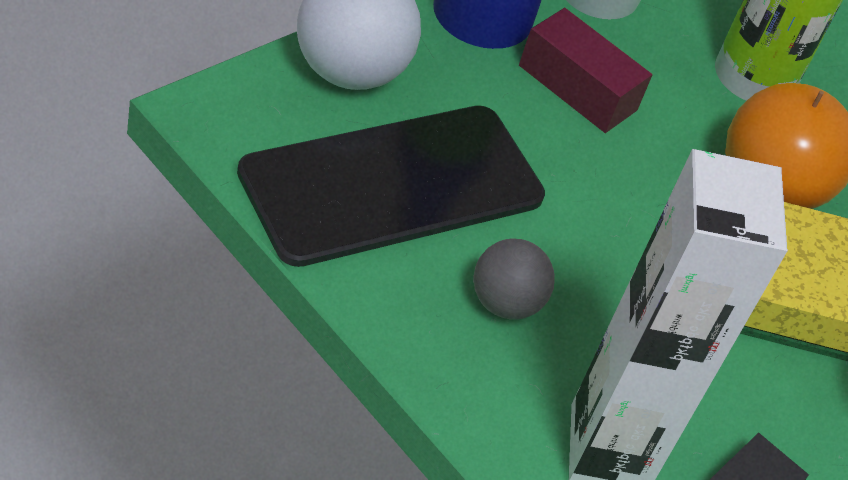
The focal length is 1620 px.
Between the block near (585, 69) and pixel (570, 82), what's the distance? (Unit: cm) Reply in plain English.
Approximately 1.6 centimetres.
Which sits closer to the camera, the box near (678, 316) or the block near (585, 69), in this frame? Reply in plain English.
The box is closer.
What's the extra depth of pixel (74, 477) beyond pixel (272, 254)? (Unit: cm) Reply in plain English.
Pixel (74, 477) is 75.0 centimetres farther back.
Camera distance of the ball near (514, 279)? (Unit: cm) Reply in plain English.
Somewhere near 77.8 centimetres.
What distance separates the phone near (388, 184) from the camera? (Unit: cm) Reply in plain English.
83.7 centimetres from the camera.
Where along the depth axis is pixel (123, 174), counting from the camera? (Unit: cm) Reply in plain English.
The depth is 180.7 centimetres.
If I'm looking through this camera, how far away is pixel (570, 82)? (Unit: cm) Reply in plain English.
It's 90.3 centimetres away.
